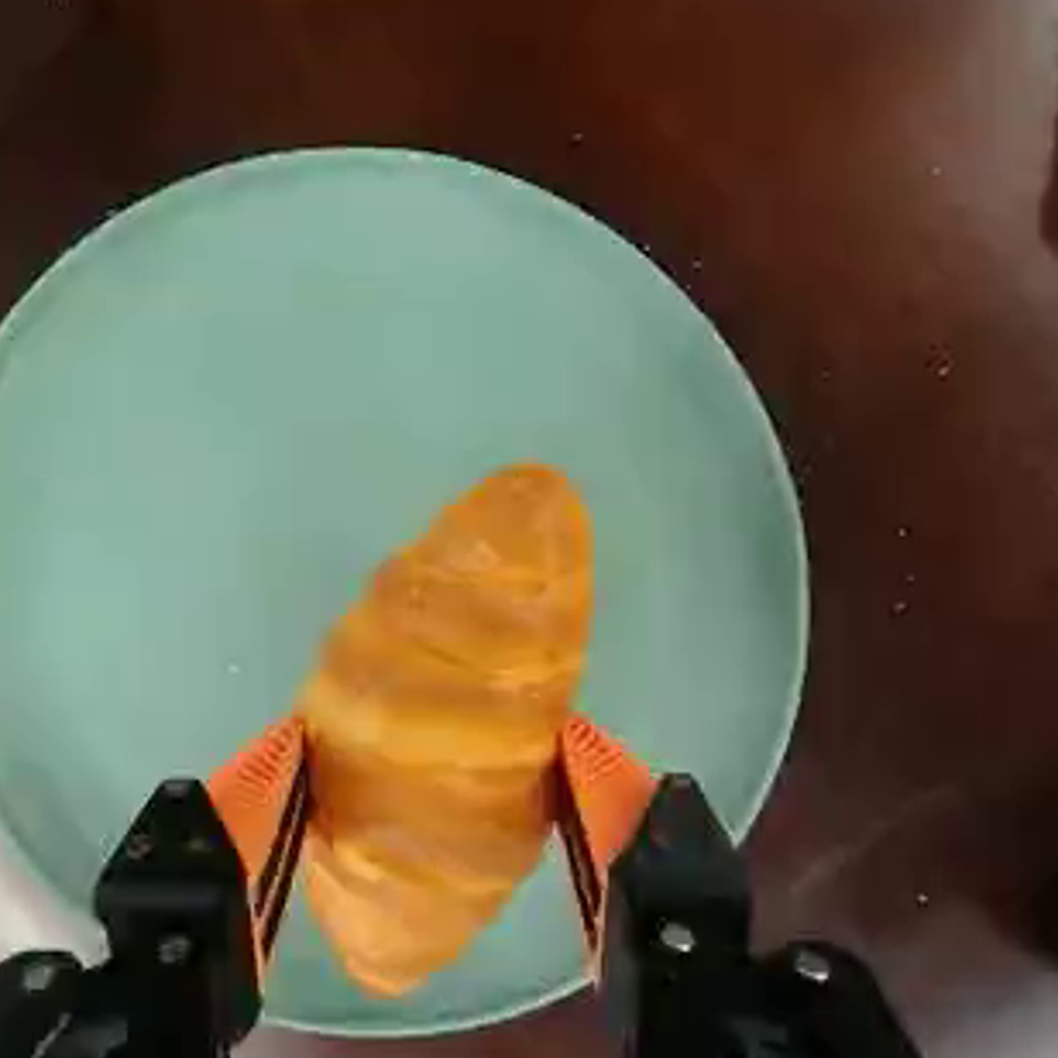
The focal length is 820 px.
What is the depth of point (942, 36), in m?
0.208
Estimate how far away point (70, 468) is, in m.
0.236
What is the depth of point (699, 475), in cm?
22.0
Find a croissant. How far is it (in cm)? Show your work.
Location: (437, 699)
Opposite edges: (304, 698), (554, 748)
Span in the image = sqrt((554 - 304)^2 + (748 - 698)^2) = 255 px
Physical span: about 5.1 cm
Depth = focal length * physical span / span in the image = 820 * 5.1 / 255 = 16.4 cm
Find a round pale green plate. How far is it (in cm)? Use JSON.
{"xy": [245, 389], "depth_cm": 22.9}
